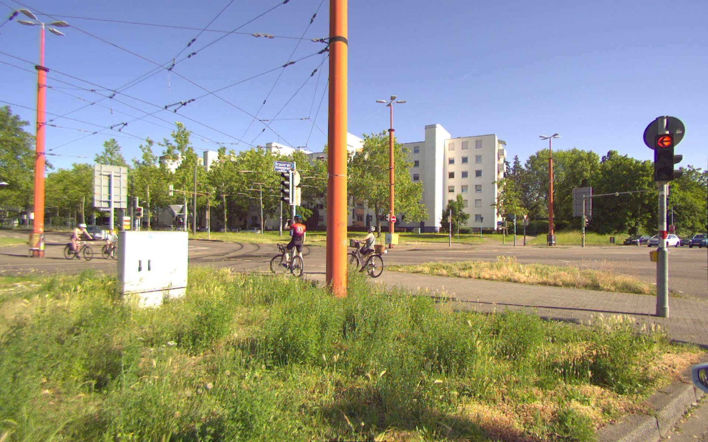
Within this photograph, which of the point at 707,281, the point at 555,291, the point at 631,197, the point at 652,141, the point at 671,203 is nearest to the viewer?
the point at 652,141

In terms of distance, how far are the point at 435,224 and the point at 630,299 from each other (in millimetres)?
63274

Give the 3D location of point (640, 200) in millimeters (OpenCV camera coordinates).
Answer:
(47303, -3707, 60571)

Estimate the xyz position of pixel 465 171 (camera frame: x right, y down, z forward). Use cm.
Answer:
(2141, -991, 7158)

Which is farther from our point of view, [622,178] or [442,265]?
[622,178]

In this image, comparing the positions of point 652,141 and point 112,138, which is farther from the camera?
point 112,138

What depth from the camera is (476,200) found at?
70771 millimetres

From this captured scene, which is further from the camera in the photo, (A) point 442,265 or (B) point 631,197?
(B) point 631,197

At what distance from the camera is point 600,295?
8.18 metres

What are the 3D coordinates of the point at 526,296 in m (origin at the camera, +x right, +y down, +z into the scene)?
(3.78, 1.56, 8.08)

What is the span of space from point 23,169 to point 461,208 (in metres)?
73.8

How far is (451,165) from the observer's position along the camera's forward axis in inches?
2877

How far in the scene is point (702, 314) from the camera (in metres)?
6.59

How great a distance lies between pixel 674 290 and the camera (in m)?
8.76

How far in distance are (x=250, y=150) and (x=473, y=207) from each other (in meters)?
42.9

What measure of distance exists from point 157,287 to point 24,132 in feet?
232

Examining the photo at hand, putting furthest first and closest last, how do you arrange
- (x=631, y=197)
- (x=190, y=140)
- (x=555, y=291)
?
(x=631, y=197) → (x=190, y=140) → (x=555, y=291)

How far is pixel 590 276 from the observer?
33.7 feet

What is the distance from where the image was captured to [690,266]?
46.9 feet

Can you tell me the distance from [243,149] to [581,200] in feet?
163

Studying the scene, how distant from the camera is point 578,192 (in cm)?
4179

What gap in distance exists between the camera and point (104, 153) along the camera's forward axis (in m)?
53.9

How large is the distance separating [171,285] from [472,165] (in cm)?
7022
